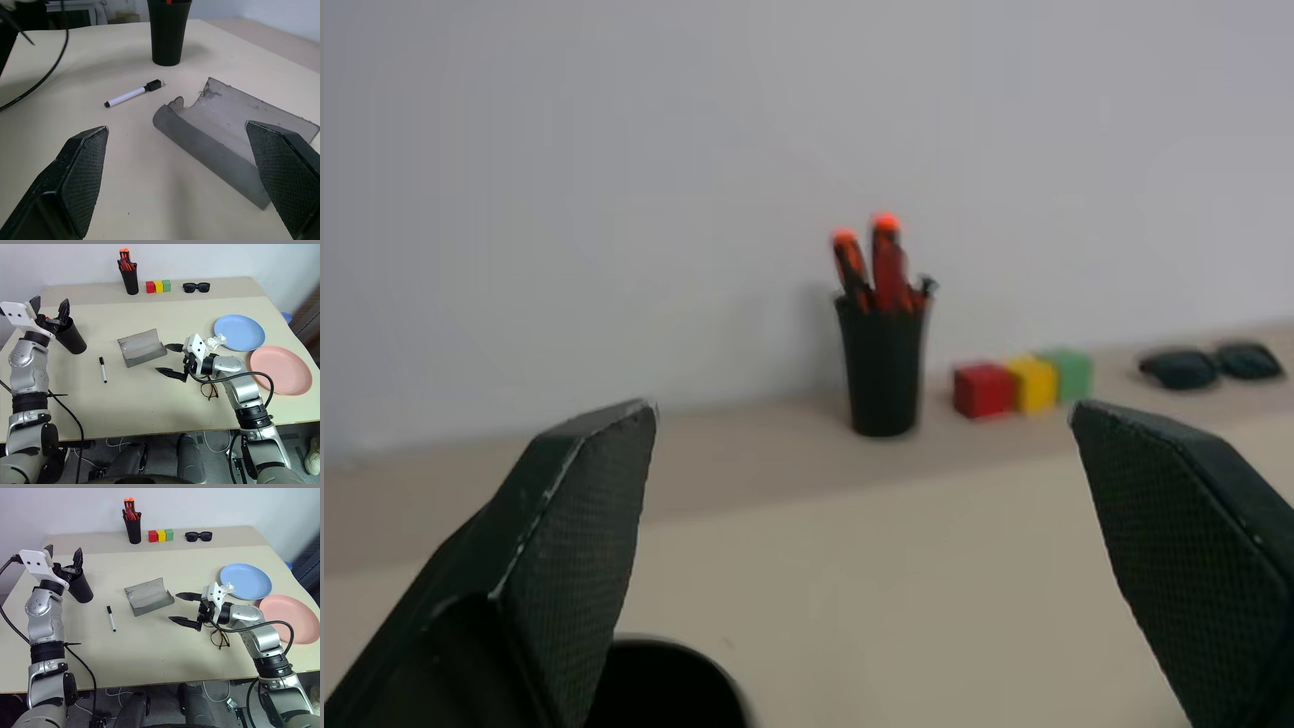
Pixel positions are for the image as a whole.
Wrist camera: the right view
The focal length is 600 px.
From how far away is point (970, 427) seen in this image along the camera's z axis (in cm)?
53.4

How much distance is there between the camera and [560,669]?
2.60 inches

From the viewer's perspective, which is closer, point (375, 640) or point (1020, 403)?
point (375, 640)

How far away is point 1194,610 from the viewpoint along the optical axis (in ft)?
0.229

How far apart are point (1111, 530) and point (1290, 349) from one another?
743 mm

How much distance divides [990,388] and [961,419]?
39 millimetres

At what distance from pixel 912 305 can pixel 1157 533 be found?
426 mm

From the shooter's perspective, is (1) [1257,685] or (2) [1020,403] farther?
(2) [1020,403]

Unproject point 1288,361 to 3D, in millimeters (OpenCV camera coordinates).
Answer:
(503, -8, 618)

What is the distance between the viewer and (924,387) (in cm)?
62.0

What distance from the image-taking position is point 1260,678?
0.061 metres

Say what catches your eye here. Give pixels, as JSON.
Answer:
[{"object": "pen holder", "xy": [879, 364]}]

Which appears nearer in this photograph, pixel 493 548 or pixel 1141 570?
pixel 493 548

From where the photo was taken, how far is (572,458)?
0.070 meters

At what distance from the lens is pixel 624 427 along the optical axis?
0.284 feet

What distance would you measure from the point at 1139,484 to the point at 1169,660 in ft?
0.072

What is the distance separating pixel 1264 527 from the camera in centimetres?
6.1

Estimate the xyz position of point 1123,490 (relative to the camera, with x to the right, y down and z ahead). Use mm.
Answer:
(45, 18, 86)
